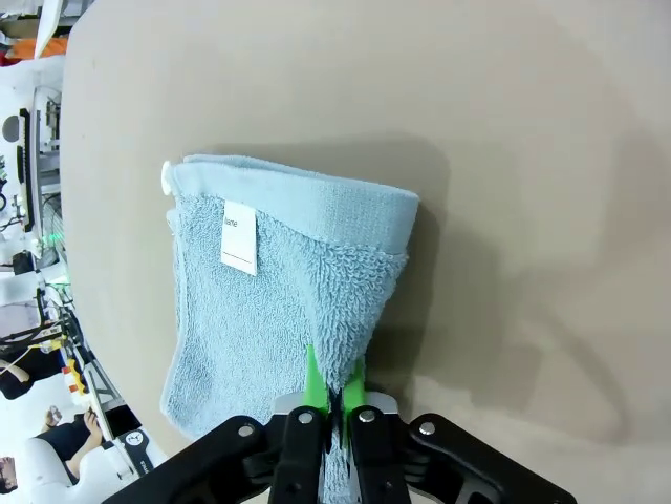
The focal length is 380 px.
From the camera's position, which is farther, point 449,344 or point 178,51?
point 178,51

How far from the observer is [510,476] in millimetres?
78

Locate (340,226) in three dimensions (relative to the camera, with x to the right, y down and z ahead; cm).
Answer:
(0.1, -1.1, 12.7)

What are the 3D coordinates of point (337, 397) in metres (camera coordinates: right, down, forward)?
(0.000, 0.048, 0.128)

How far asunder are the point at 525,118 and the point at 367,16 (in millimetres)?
75

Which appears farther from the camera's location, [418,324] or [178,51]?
[178,51]

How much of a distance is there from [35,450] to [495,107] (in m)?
0.839

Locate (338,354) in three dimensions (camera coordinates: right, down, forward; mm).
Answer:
(0, 33, 129)

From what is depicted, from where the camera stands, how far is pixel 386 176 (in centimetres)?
13.9

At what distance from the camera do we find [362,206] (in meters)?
0.125

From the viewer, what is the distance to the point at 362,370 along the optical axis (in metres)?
0.131

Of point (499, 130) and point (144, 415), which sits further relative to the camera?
point (144, 415)

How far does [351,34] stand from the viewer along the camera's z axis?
0.441ft

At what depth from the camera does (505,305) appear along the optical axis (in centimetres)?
11.9

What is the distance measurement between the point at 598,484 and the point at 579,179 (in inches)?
4.44

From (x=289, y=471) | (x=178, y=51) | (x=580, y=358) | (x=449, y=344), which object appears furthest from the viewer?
(x=178, y=51)

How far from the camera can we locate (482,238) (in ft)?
0.394

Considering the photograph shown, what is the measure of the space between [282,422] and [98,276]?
0.469m

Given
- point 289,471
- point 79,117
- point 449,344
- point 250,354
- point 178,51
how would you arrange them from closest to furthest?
point 289,471 → point 449,344 → point 250,354 → point 178,51 → point 79,117

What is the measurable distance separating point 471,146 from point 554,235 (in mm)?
39

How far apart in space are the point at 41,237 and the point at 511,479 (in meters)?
1.689

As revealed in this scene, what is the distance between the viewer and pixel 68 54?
47.0cm

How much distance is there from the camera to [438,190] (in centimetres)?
12.7
